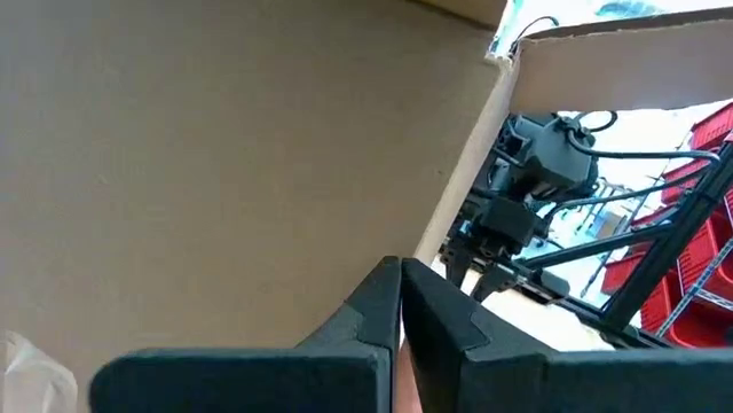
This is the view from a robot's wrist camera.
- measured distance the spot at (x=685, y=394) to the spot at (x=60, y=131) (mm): 176
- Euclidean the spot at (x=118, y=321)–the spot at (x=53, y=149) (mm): 66
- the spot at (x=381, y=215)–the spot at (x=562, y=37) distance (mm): 69
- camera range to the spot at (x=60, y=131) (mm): 131
